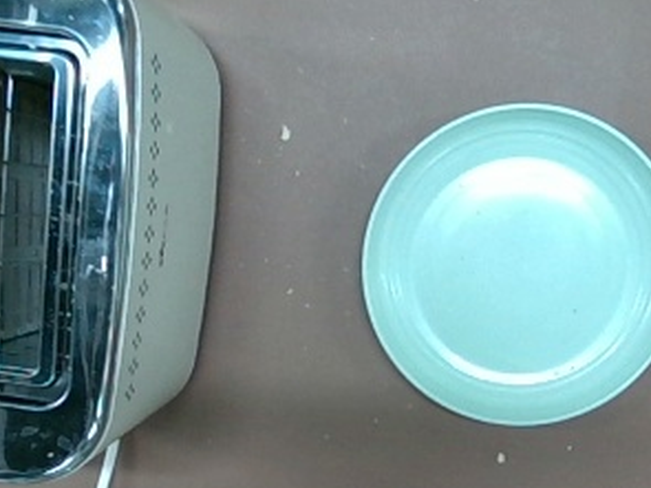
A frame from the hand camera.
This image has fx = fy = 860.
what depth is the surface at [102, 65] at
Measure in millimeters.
389 mm

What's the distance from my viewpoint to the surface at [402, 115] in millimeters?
558 mm

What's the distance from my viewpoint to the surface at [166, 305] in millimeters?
474 mm

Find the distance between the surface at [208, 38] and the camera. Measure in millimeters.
570 mm

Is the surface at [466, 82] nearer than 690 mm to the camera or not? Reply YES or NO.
YES

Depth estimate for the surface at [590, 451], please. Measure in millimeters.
551 mm

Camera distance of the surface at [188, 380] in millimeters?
560 mm

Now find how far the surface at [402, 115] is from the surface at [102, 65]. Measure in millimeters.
224 mm

